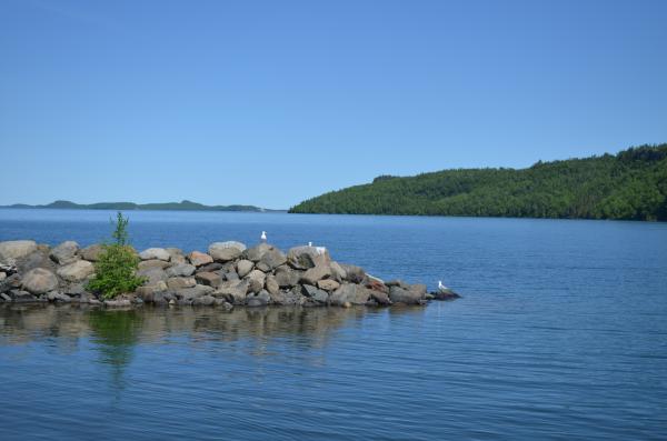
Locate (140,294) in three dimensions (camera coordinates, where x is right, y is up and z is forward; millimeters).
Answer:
(-10714, -4138, 38719)

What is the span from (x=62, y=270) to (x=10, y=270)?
3102 millimetres

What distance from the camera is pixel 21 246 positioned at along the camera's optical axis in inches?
1705

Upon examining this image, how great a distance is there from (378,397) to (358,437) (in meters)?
3.44

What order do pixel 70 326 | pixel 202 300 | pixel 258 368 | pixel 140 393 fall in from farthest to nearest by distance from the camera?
1. pixel 202 300
2. pixel 70 326
3. pixel 258 368
4. pixel 140 393

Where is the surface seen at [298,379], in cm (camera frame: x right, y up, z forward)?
(-108, -489, 2144)

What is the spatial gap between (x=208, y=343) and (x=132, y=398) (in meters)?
8.07

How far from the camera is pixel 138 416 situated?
56.9 feet

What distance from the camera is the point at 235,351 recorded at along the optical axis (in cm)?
2558

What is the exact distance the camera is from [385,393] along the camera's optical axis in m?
19.9

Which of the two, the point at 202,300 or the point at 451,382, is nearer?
the point at 451,382

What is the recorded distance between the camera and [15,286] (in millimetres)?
39344

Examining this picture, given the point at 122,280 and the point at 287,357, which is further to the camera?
the point at 122,280

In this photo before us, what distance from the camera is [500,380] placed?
21.9m

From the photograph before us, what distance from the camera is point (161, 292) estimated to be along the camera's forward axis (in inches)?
1531

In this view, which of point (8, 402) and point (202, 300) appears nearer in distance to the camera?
point (8, 402)

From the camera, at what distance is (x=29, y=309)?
3541 cm

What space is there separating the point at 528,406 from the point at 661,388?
5476 mm

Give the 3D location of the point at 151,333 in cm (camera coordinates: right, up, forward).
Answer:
(-754, -471, 2892)

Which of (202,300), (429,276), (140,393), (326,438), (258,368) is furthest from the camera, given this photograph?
(429,276)

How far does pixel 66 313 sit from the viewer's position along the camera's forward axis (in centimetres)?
3419

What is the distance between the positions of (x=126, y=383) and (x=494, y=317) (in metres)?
21.5

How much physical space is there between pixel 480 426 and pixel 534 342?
12589 millimetres
